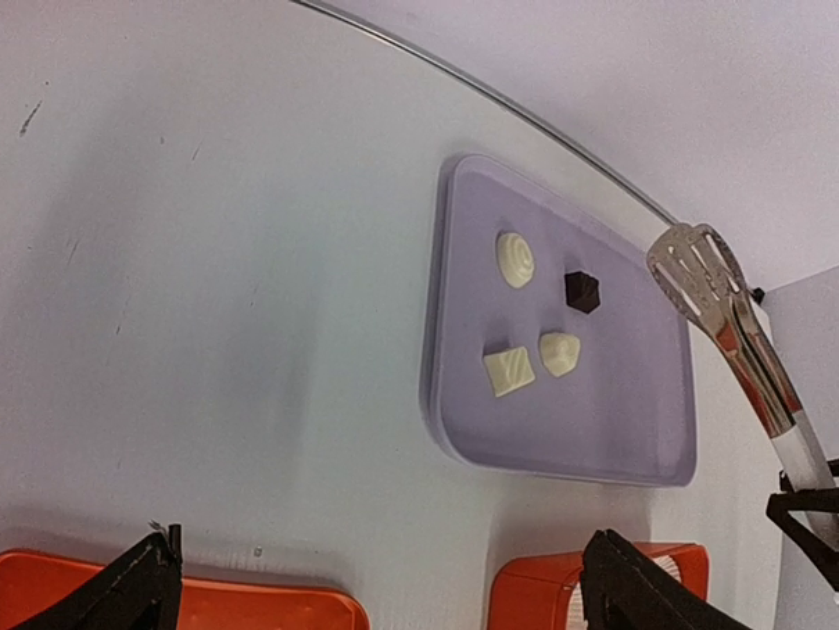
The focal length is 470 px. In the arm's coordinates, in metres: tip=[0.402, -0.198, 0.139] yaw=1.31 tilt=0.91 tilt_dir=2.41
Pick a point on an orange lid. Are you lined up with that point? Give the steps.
Orange lid: pixel (233, 623)
Going straight down, the gripper lands at: (240, 519)
Gap right in the image ≈ -0.004 m
Gap up in the image ≈ -0.051 m
Image right, in the arm's axes = (cos(yaw), sin(yaw)) = (cos(1.31), sin(1.31)) = (0.258, 0.966)
Image up, in the arm's axes = (-sin(yaw), cos(yaw)) = (-0.966, 0.258)
Move = gap right × image right + gap up × image up = -0.004 × (0.258, 0.966) + (-0.051) × (-0.966, 0.258) = (0.048, -0.017) m
Goal = tip + move = (0.402, -0.198) + (0.048, -0.017) = (0.450, -0.215) m
Length of the move = √(0.048² + (-0.017)²) = 0.051 m
Lined up (within 0.02 m)? 0.051 ≥ 0.02, so no
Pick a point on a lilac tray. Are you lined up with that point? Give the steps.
Lilac tray: pixel (612, 422)
Going straight down, the gripper lands at: (240, 519)
Gap right in the image ≈ 0.274 m
Gap up in the image ≈ 0.059 m
Image right, in the arm's axes = (cos(yaw), sin(yaw)) = (cos(1.31), sin(1.31)) = (0.258, 0.966)
Image up, in the arm's axes = (-sin(yaw), cos(yaw)) = (-0.966, 0.258)
Move = gap right × image right + gap up × image up = 0.274 × (0.258, 0.966) + 0.059 × (-0.966, 0.258) = (0.014, 0.280) m
Goal = tip + move = (0.402, -0.198) + (0.014, 0.280) = (0.416, 0.082) m
Length of the move = √(0.014² + 0.280²) = 0.280 m
Lined up (within 0.02 m)? 0.280 ≥ 0.02, so no
